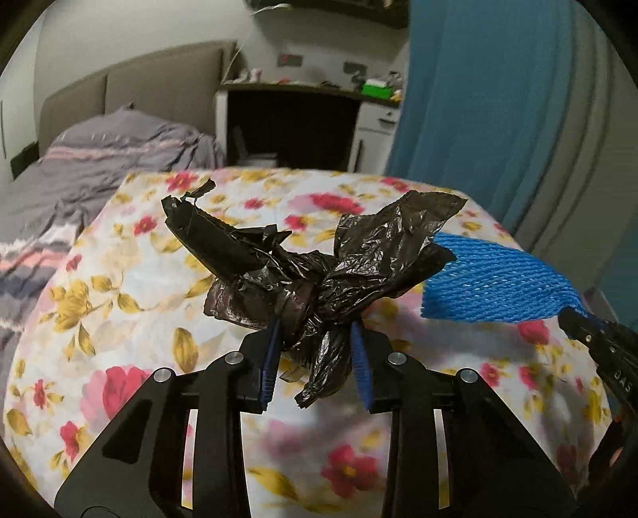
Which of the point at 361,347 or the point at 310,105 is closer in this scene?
the point at 361,347

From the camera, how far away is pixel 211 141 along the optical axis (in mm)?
1034

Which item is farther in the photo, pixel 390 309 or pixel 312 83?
pixel 312 83

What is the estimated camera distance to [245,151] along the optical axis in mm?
1360

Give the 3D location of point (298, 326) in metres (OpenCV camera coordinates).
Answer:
(-0.008, 0.034, 0.111)

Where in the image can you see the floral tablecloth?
(120, 319)

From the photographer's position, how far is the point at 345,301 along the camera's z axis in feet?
0.363

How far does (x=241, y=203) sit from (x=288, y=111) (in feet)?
3.777

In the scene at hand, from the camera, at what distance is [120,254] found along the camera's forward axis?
0.227 meters

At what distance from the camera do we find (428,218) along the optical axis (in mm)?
109

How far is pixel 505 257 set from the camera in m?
0.154

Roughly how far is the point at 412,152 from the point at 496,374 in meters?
1.064

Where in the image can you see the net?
[495, 287]

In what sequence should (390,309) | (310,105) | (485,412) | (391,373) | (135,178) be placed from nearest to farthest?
(485,412), (391,373), (390,309), (135,178), (310,105)

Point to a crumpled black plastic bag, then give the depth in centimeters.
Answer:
(319, 275), 12.2 centimeters

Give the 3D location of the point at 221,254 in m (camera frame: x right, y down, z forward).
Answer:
(-0.048, 0.000, 0.118)

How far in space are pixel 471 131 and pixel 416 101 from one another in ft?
1.348

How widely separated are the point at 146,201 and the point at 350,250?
36.4 centimetres

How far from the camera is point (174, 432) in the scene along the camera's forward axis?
0.047 metres

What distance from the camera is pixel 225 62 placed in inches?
41.05
